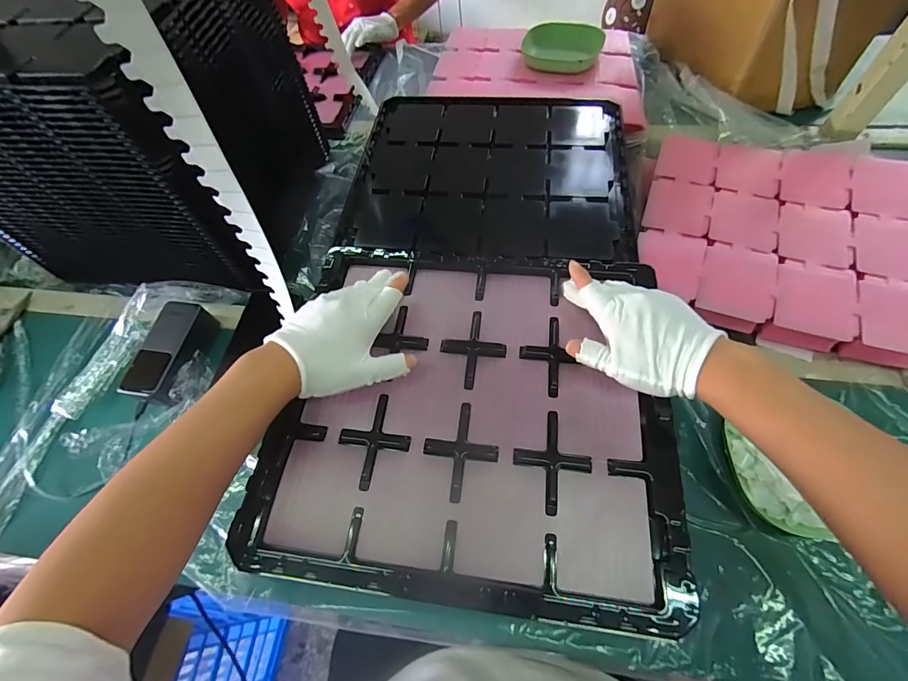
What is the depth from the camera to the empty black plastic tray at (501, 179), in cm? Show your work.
Edge pixels: (337, 227), (634, 232)
Real span parallel to the image plane ≈ 41.9 cm
Apparent span = sqrt((634 - 337)^2 + (232 - 227)^2) = 297 px
Focal length ≈ 400 px
Depth = focal length * real span / apparent span = 400 * 41.9 / 297 = 56.4 cm
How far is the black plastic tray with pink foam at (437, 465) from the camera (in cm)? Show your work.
Edge pixels: (228, 536), (689, 536)
Real span parallel to the image plane ≈ 44.3 cm
Apparent span = 689 - 228 = 461 px
Depth = focal length * real span / apparent span = 400 * 44.3 / 461 = 38.4 cm
